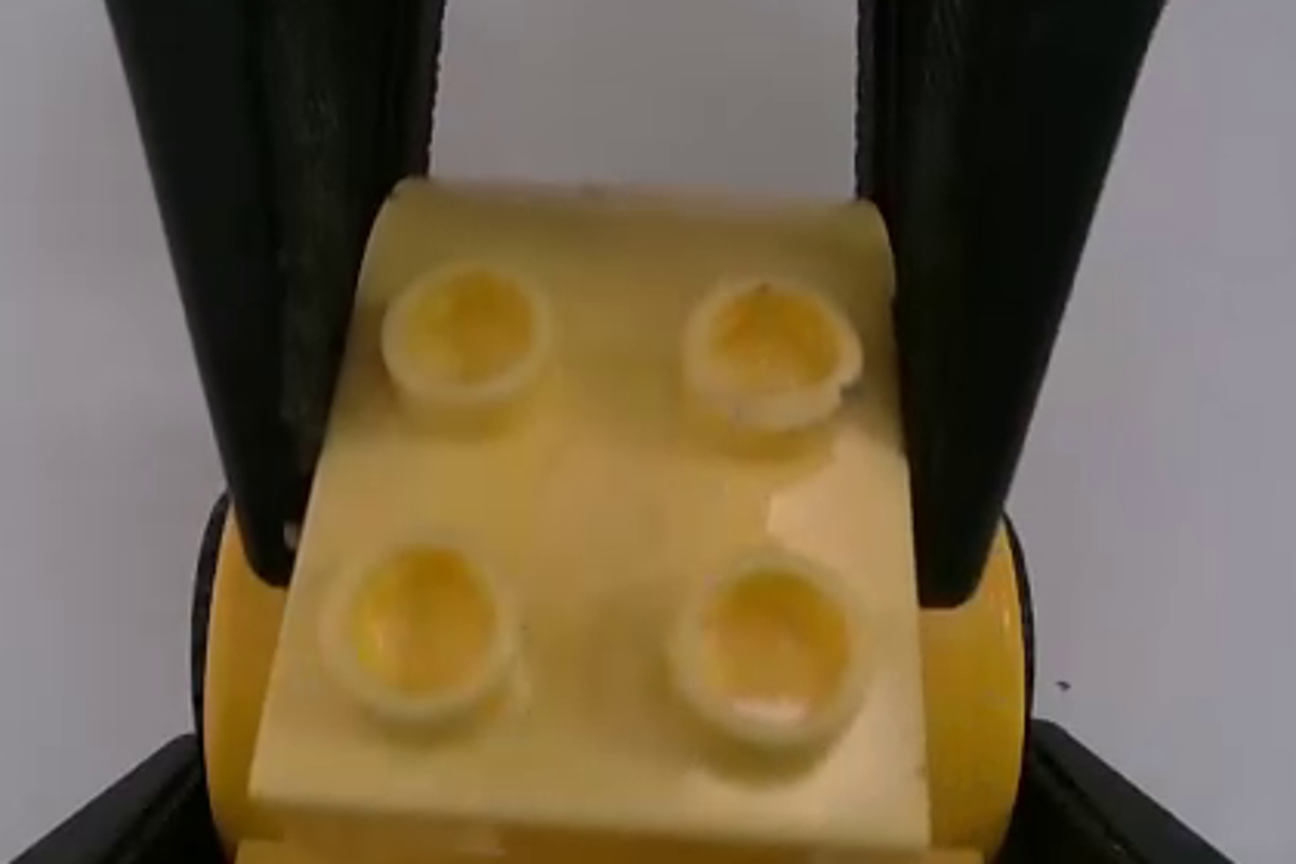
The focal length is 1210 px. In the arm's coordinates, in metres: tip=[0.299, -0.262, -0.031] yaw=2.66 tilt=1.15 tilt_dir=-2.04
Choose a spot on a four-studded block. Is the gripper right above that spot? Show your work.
Four-studded block: at (597, 541)
Going straight down, the gripper lands at: (612, 800)
Error right in the image: about 0.000 m
Error up in the image: about 0.002 m
Image right, in the arm's axes = (cos(yaw), sin(yaw)) = (cos(2.66), sin(2.66)) = (-0.886, 0.463)
Image up, in the arm's axes = (-sin(yaw), cos(yaw)) = (-0.463, -0.886)
Move = error right * image right + error up * image up = 0.000 * (-0.886, 0.463) + 0.002 * (-0.463, -0.886) = (-0.001, -0.002) m
New position = tip + move = (0.299, -0.262) + (-0.001, -0.002) = (0.298, -0.264) m
Distance to move = sqrt((-0.001)^2 + (-0.002)^2) = 0.002 m
Lined up (within 0.02 m)? 0.002 < 0.02, so yes
